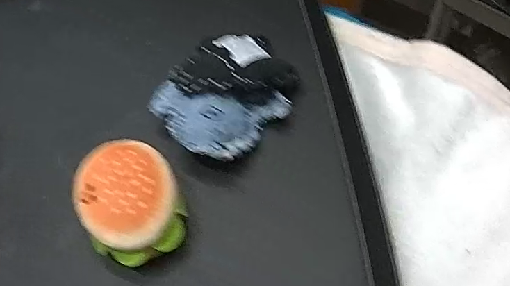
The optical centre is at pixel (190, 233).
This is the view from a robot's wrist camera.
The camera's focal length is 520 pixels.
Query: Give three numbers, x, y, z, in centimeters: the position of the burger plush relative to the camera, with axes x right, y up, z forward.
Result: (-3.0, 0.4, 23.5)
